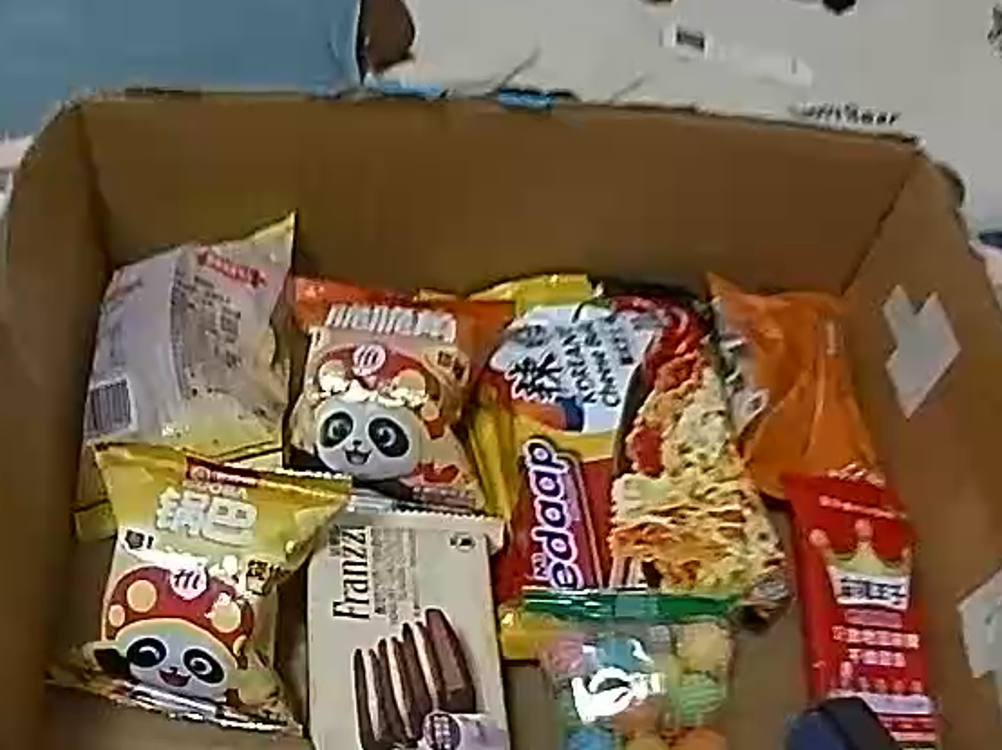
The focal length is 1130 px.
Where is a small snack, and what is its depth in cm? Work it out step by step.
Location: (210, 541)
Edges: (174, 712), (222, 467)
Size in the image = sqrt((222 - 174)**2 + (712 - 467)**2) = 250 px
Physical size ~ 8.1 cm
Depth = focal length * physical size / size in the image = 1130 * 8.1 / 250 = 36.6 cm
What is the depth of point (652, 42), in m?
1.06
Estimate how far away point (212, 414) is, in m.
0.38
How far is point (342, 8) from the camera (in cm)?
106.7
